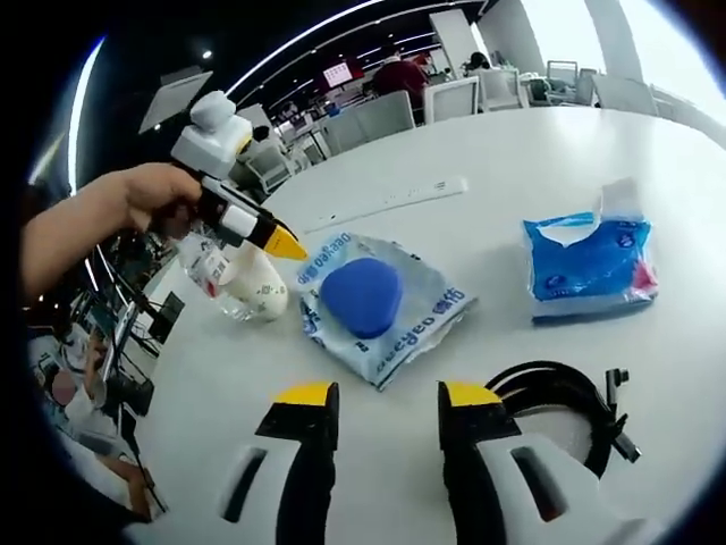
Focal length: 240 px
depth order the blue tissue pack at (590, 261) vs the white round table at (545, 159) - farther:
The white round table.
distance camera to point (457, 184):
35.7 cm.
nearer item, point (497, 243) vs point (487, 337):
Point (487, 337).
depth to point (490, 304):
19.4 cm.
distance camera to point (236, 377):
24.9 cm.
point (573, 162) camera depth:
28.7 cm.
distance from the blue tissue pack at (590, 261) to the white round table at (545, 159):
29.8 cm.
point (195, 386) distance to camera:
26.5 cm.
